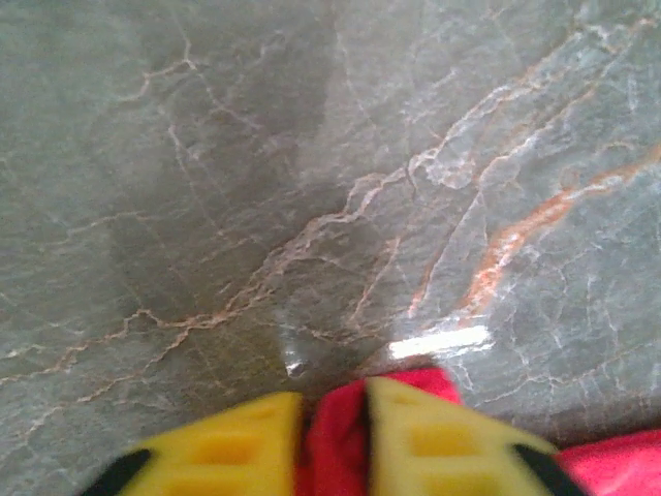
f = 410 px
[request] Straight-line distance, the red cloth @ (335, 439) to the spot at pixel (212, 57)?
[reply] That's roughly 7.6cm.
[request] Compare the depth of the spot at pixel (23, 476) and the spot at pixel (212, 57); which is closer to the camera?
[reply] Looks like the spot at pixel (212, 57).
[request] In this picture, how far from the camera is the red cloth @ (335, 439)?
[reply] That's 8.5cm.
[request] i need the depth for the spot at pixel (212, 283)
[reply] Roughly 7.9cm from the viewpoint.
